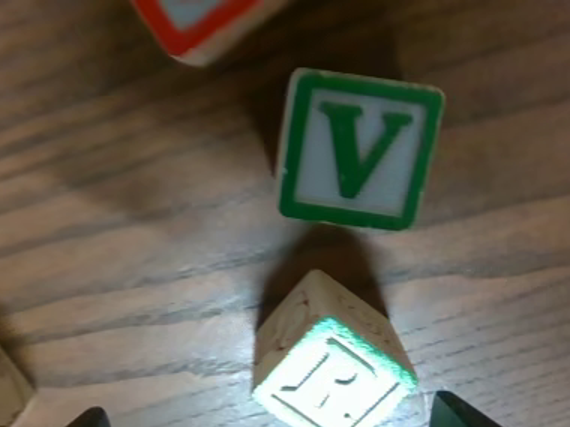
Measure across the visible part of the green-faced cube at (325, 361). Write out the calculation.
Real span ≈ 4.0 cm
Edges: (270, 317), (389, 414)
Span in pixels = √((389 - 270)² + (414 - 317)²) = 154 px
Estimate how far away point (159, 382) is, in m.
0.15
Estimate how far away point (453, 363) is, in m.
0.15
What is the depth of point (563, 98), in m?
0.12
